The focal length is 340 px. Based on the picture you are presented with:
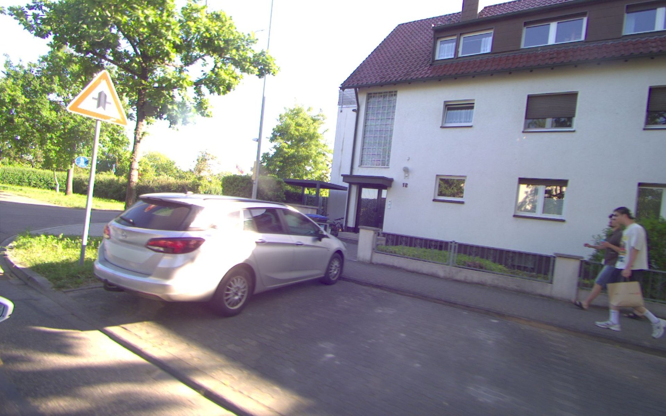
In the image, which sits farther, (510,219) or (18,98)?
(18,98)

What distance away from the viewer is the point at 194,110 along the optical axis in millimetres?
7916

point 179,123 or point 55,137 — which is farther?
point 55,137

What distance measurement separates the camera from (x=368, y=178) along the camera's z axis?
13719mm

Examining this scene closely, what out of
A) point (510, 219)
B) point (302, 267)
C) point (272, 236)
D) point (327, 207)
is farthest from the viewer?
point (327, 207)

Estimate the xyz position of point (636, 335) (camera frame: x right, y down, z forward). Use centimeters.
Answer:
(451, 170, 512)

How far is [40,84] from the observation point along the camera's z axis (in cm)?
2212

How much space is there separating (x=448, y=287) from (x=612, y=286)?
2704mm

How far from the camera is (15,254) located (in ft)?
19.8

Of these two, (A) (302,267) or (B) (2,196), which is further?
(B) (2,196)

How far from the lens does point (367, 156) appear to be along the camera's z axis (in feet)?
49.7

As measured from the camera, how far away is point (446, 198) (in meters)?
13.2

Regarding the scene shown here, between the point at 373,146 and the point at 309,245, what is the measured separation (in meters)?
10.0

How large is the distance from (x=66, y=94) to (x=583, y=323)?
27.7 meters

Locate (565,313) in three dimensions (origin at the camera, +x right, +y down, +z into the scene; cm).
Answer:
(409, 163, 606)

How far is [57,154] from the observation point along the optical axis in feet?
84.7

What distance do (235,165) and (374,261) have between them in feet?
107

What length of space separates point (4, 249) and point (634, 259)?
34.6ft

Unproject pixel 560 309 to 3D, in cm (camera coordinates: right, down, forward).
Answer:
(414, 163, 628)

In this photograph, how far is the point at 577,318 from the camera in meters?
5.76

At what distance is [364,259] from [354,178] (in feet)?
18.0

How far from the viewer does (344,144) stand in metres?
18.3

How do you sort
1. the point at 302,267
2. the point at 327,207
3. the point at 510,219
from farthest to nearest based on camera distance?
the point at 327,207 → the point at 510,219 → the point at 302,267
